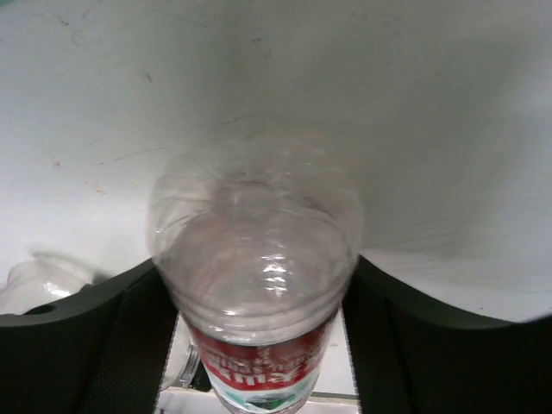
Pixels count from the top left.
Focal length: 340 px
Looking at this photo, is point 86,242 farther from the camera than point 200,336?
yes
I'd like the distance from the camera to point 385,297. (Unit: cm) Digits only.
8.7
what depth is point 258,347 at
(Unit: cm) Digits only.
9.9
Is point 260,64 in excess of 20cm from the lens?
no
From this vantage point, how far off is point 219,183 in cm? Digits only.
13.3
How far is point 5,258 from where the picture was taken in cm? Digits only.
24.5
